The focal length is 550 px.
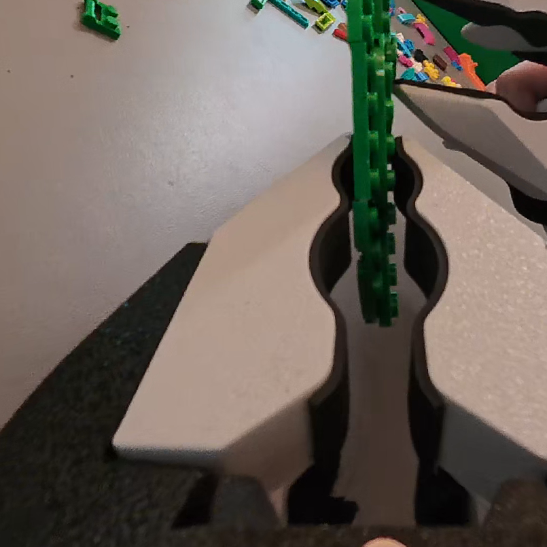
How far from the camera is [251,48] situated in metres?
0.29

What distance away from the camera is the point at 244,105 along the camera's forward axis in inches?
9.98

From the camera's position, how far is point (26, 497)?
7.0cm

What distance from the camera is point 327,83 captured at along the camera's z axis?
32.4 cm

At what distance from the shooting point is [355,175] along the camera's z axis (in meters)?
0.12

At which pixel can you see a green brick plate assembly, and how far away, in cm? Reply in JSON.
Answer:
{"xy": [374, 37], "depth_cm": 11.4}

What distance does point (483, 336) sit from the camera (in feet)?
0.25

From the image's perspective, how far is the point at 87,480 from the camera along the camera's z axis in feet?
0.23

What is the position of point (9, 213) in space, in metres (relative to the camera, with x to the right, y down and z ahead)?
(-0.066, -0.019, 0.159)

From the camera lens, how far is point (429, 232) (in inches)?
3.74
